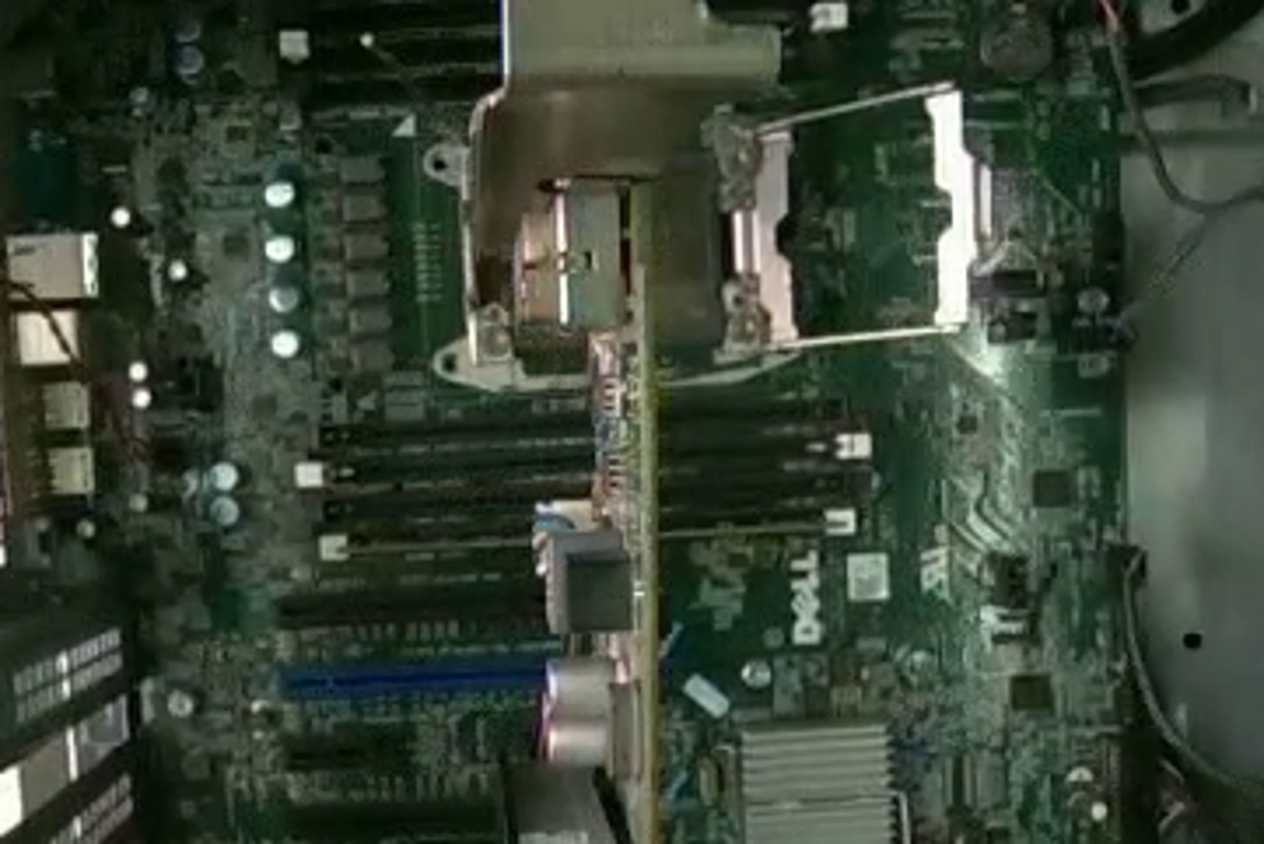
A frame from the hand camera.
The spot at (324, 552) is 3.7 cm above the table.
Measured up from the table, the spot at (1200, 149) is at 0.0 cm.
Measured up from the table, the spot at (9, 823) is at 11.8 cm.
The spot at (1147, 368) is 0.0 cm above the table.
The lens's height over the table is 40.8 cm.
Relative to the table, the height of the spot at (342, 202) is 2.0 cm.
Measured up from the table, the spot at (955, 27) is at 1.5 cm.
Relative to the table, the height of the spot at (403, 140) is 1.7 cm.
